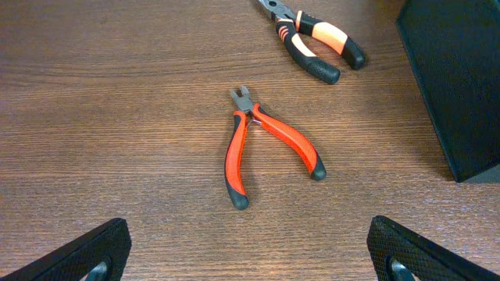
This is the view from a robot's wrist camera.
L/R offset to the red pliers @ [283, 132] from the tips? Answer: right: 3 centimeters
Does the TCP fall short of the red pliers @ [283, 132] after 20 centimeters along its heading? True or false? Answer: false
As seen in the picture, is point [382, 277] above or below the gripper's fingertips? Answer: below
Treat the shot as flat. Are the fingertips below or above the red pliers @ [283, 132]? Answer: below
